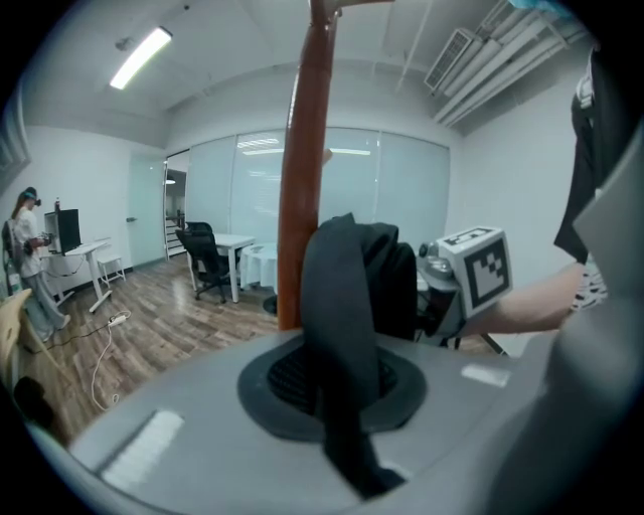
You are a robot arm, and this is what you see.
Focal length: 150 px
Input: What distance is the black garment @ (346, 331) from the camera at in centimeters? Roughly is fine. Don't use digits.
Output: Eight centimetres.
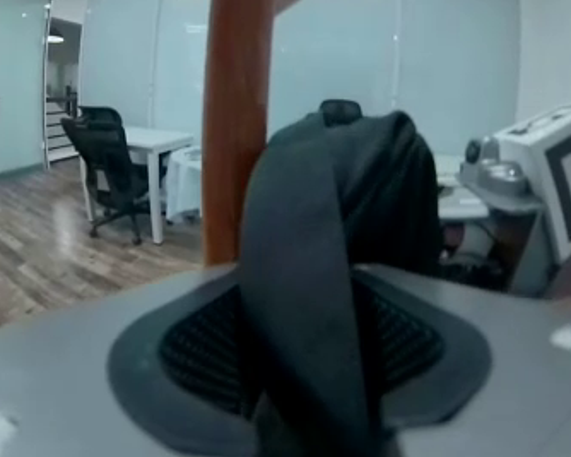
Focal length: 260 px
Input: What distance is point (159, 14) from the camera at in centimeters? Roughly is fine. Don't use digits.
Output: One hundred seventy-four centimetres.
